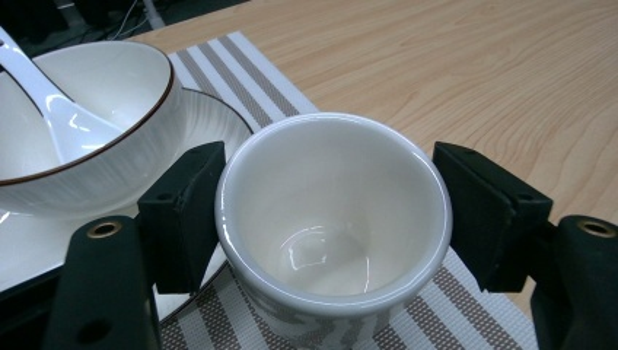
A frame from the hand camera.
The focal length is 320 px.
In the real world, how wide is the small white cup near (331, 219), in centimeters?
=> Around 6.5 cm across.
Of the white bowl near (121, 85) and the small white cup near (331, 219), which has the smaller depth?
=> The small white cup sits closer.
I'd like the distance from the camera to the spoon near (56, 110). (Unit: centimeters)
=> The depth is 18.5 cm.
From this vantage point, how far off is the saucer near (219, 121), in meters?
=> The camera is 0.221 m from the saucer near (219, 121).
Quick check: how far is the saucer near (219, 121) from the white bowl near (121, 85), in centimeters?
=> Straight line: 6.5 cm.
